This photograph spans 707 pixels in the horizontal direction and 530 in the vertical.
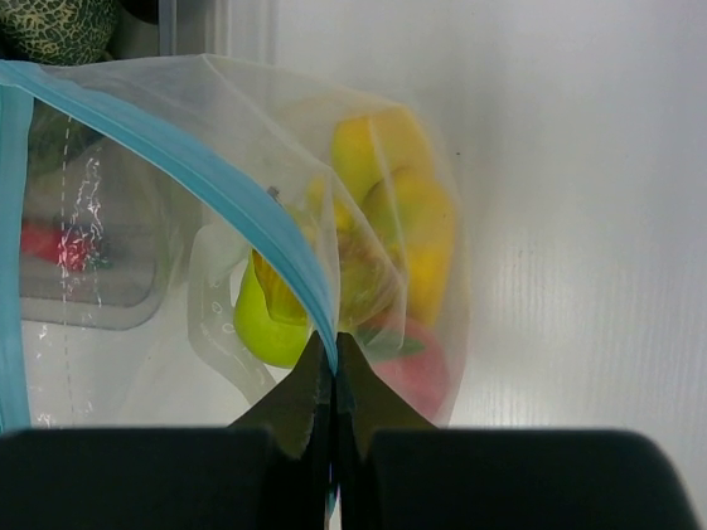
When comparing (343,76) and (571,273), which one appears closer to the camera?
(571,273)

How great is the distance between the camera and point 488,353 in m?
0.344

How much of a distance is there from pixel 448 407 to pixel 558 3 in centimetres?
27.7

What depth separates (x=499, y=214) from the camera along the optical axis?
337 millimetres

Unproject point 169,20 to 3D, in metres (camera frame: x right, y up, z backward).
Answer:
(-0.112, 0.148, -0.298)

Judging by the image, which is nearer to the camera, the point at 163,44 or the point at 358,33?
the point at 163,44

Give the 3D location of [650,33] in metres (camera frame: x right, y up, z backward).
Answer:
(0.182, 0.142, -0.309)

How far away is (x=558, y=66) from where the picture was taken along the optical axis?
12.69 inches

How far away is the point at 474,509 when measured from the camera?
0.030 m

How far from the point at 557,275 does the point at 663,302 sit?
6.5cm

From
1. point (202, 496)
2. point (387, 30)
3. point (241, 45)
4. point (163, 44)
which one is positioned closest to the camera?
point (202, 496)

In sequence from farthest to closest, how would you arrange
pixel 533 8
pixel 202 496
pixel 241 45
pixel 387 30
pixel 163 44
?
1. pixel 241 45
2. pixel 387 30
3. pixel 533 8
4. pixel 163 44
5. pixel 202 496

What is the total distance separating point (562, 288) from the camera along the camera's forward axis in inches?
12.99

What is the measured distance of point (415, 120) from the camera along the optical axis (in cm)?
34.7

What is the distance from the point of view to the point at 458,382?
348mm

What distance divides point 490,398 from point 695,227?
168mm

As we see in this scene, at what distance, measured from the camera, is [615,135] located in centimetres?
31.7

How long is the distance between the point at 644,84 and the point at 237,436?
1.173 feet

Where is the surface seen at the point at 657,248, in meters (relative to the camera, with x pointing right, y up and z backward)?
(0.191, 0.010, -0.315)

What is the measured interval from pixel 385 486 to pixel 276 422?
51 mm

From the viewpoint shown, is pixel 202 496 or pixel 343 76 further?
pixel 343 76

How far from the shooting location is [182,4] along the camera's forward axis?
0.383 metres

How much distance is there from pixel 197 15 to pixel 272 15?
63mm
